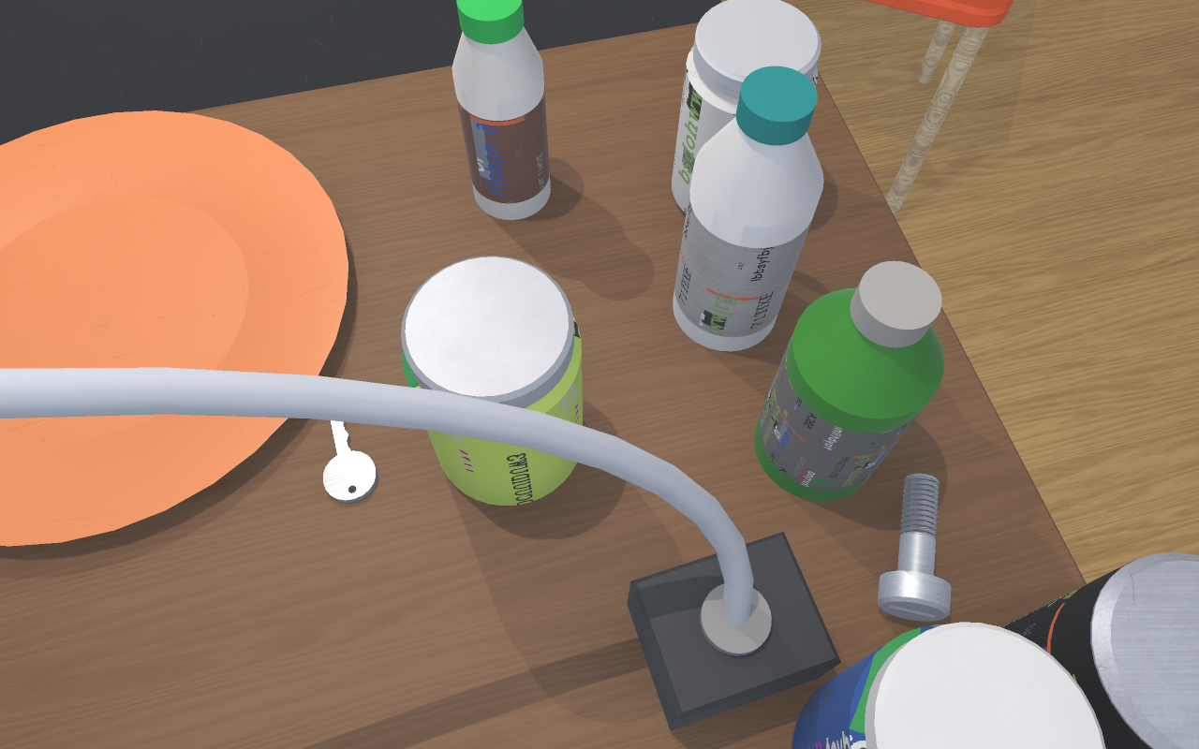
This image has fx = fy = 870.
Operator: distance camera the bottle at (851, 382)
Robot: Around 0.336m
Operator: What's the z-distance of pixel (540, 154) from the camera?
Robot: Around 0.470m
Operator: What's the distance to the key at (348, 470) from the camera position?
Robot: Around 0.425m
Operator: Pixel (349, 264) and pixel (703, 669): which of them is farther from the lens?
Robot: Pixel (349, 264)
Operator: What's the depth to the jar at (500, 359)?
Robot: Around 0.330m
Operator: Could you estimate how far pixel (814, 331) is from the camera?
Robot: Around 0.347m
